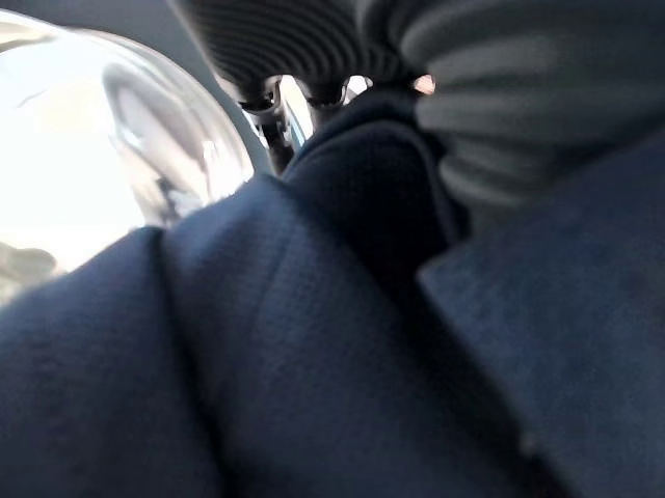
How far away from the viewer does the spot at (x=424, y=459) sit?
(A) 2.4 centimetres (B) 5.0 centimetres
Answer: B
How far away from the viewer does the spot at (x=535, y=232) sit?
(A) 2.8 centimetres (B) 5.0 centimetres (C) 8.9 centimetres (D) 15.9 centimetres
Answer: B
How far away from the viewer does the spot at (x=353, y=50) sit?
(A) 7.6 centimetres (B) 4.9 centimetres (C) 12.0 centimetres
Answer: A
How far away from the viewer does the spot at (x=241, y=17) sit?
(A) 7.1 centimetres (B) 4.7 centimetres
Answer: A
How far away from the viewer does the spot at (x=308, y=473) sit?
(A) 2.1 centimetres (B) 3.3 centimetres (C) 5.1 centimetres
Answer: C
How far away from the viewer does the spot at (x=557, y=220) sit?
(A) 2.3 centimetres (B) 4.9 centimetres
Answer: B
camera to the spot at (x=128, y=447) distance pls
(A) 2.4 centimetres (B) 19.1 centimetres (C) 4.8 centimetres (D) 9.5 centimetres
Answer: C
